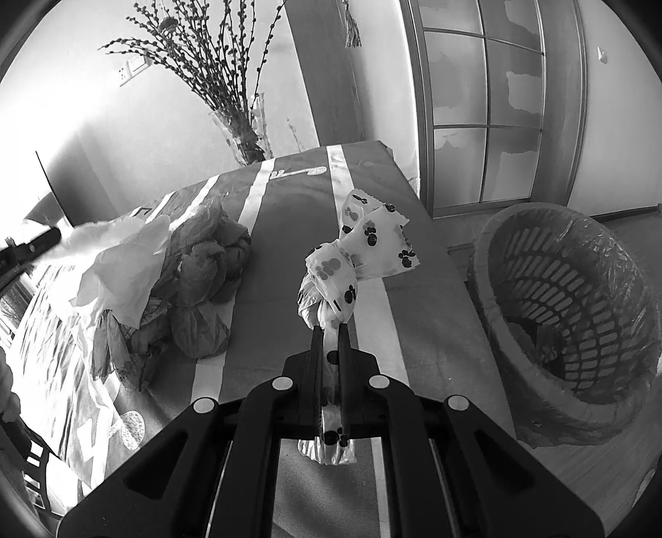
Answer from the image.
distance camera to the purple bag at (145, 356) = 15.3 cm
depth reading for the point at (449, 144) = 109.6 cm
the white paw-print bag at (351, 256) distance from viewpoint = 13.5 cm
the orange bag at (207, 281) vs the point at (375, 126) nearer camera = the orange bag at (207, 281)
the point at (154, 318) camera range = 16.6 cm
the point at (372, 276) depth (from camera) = 13.6 cm
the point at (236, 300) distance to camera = 22.1 cm
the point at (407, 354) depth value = 15.8 cm
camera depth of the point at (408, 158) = 87.3 cm
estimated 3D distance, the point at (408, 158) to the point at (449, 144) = 44.6 cm
